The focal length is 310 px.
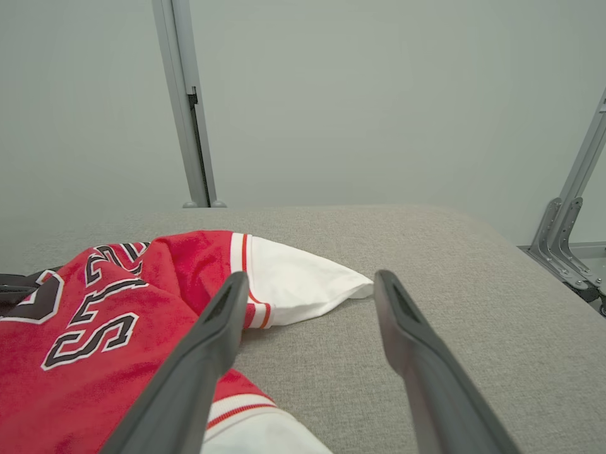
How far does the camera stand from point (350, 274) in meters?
0.276

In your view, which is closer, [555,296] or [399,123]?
[555,296]

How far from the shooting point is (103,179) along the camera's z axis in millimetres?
785

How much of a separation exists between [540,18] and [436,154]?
0.354m

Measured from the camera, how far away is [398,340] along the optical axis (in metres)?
0.079

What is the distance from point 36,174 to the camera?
0.764m

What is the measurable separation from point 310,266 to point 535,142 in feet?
2.826

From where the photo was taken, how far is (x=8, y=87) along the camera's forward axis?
2.211ft

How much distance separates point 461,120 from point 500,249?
51.0 centimetres

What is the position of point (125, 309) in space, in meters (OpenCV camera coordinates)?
(-0.118, 0.055, 0.202)

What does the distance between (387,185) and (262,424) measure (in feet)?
2.564

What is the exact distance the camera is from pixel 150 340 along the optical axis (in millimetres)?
182

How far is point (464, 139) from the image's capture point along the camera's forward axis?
31.82 inches

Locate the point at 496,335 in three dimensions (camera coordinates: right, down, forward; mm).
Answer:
(162, 91, 249)

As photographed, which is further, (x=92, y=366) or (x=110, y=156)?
(x=110, y=156)

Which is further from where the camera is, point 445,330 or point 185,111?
point 185,111

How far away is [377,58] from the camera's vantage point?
2.338 feet

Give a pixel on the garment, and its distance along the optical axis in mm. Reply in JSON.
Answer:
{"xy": [28, 372], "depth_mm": 181}
